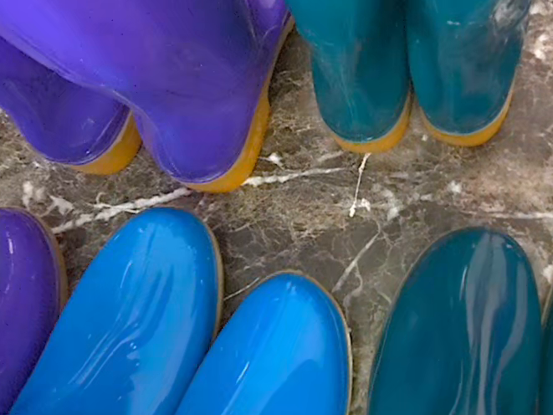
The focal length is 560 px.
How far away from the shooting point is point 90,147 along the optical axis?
389mm

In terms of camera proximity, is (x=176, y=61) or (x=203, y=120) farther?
(x=203, y=120)

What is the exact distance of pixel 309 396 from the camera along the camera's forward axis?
0.30 metres

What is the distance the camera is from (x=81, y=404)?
32.3 cm

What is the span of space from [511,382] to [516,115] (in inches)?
6.72

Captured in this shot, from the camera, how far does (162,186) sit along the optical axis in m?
0.41

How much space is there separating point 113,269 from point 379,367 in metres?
0.17

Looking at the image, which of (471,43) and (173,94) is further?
(173,94)

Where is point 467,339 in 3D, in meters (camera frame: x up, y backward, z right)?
(-0.062, -0.275, 0.097)

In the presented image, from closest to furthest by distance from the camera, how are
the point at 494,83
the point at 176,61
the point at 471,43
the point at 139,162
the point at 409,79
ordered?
the point at 471,43
the point at 176,61
the point at 494,83
the point at 409,79
the point at 139,162

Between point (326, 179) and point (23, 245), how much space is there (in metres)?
0.19

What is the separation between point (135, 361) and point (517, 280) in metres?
0.21

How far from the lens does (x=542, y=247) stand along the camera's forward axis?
32.8 centimetres

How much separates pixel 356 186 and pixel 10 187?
0.829 feet

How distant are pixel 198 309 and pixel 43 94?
0.14 metres

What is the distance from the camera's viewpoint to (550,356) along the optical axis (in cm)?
28.2

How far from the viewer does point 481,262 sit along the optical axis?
0.29 meters

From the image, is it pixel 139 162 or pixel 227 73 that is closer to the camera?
pixel 227 73

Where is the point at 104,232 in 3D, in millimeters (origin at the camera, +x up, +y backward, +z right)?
(-14, -414, -113)

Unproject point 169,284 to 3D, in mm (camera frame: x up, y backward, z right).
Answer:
(-40, -343, -58)

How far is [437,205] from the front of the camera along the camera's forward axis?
0.35 metres

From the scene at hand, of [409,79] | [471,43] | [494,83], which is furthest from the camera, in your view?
[409,79]

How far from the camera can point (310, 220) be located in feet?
1.23
